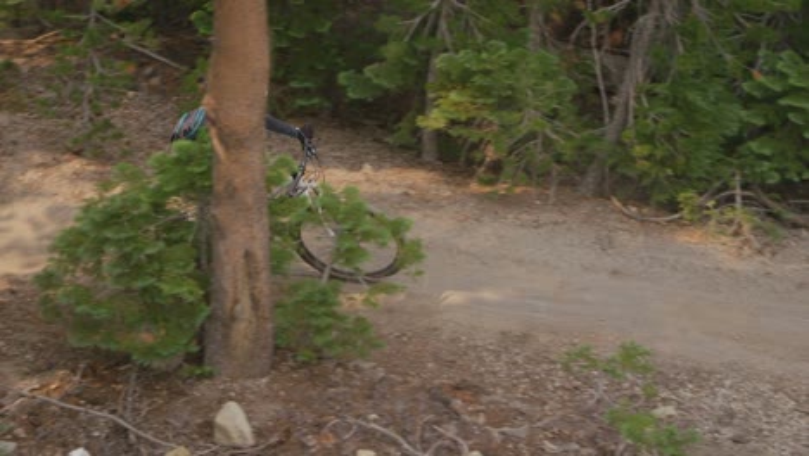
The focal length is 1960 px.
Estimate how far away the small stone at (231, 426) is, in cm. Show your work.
Endpoints: (234, 401), (234, 447)
Physical size ≈ 24.0 cm
Size in the image = 447 − 401 = 46 px
Distance from the camera = focal length × physical size ÷ size in the image = 1960 × 24.0 ÷ 46 = 1022.6 cm
